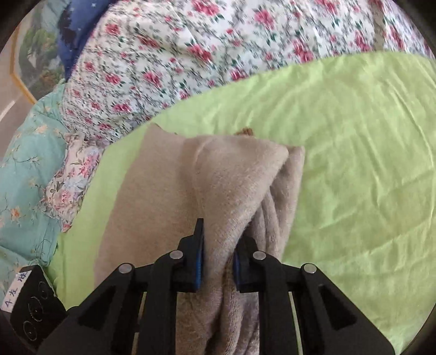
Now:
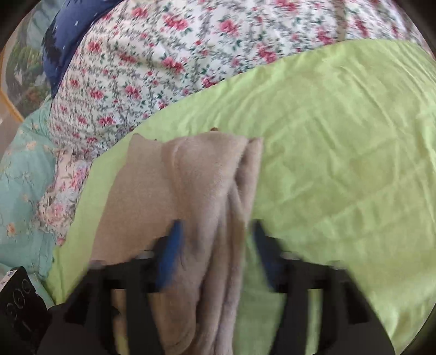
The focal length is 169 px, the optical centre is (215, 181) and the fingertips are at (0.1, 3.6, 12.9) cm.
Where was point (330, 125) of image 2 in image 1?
[376, 144]
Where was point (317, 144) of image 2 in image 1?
[362, 164]
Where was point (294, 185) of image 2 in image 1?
[337, 209]
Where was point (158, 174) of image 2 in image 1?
[178, 173]
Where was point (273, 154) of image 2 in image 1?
[316, 169]
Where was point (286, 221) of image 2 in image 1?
[325, 250]
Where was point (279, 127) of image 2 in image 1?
[323, 138]
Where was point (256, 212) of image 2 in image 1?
[294, 235]
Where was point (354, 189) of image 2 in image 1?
[394, 221]
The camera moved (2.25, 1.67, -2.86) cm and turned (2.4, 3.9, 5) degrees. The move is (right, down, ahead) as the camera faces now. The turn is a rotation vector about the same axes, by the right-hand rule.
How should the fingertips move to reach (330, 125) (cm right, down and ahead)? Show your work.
Match in image 1: (376, 144)
Lens distortion: too large to triangulate
Depth ≈ 15.0 cm
Right of the camera ≈ 13.0 cm
Down from the camera ≈ -6.3 cm
From the fingertips = (right, down, depth) - fingertips = (13.0, -6.3, 15.0) - (0.1, 3.6, 12.9) = (12.9, -9.9, 2.1) cm
Is that point where the fingertips would close? no
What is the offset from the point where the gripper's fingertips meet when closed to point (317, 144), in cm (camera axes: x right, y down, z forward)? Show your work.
Match in image 1: (362, 164)
Lens distortion: too large to triangulate
Depth ≈ 15.2 cm
Right of the camera ≈ 10.8 cm
Down from the camera ≈ -3.9 cm
From the fingertips = (right, down, depth) - fingertips = (10.8, -3.9, 15.2) - (0.1, 3.6, 12.9) = (10.7, -7.5, 2.3) cm
Is that point where the fingertips would close? no
